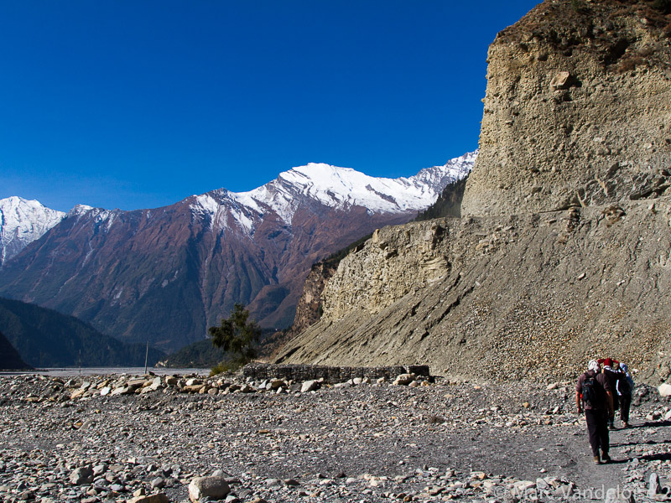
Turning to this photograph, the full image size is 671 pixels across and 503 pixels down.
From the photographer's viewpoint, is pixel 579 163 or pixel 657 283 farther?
pixel 579 163

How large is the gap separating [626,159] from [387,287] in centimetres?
1570

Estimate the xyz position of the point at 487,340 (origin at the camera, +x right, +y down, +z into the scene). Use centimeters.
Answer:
(696, 409, 2570)

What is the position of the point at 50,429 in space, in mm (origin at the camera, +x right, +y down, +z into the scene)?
(-8739, 5471, 16959)

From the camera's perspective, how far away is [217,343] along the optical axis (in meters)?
45.0

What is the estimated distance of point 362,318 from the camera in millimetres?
37672

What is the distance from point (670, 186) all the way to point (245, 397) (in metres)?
24.7

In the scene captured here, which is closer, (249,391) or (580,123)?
(249,391)

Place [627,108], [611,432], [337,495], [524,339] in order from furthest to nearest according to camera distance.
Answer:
[627,108]
[524,339]
[611,432]
[337,495]

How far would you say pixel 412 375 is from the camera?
2141 cm

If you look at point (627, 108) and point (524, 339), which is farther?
point (627, 108)

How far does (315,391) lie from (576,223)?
1804 cm

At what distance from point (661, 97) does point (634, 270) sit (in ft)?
36.7

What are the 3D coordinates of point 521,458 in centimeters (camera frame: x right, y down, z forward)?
(323, 361, 978)

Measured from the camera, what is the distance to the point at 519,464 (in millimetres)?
9411

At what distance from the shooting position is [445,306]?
2952 centimetres

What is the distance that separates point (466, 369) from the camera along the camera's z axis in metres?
24.5

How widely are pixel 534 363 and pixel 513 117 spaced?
1696cm

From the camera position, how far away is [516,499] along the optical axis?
7.19 m

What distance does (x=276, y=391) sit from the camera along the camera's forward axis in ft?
67.6

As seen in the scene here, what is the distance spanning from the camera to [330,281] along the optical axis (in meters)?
44.9

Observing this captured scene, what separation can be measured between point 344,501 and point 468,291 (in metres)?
23.4

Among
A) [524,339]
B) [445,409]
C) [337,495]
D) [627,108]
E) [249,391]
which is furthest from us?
[627,108]
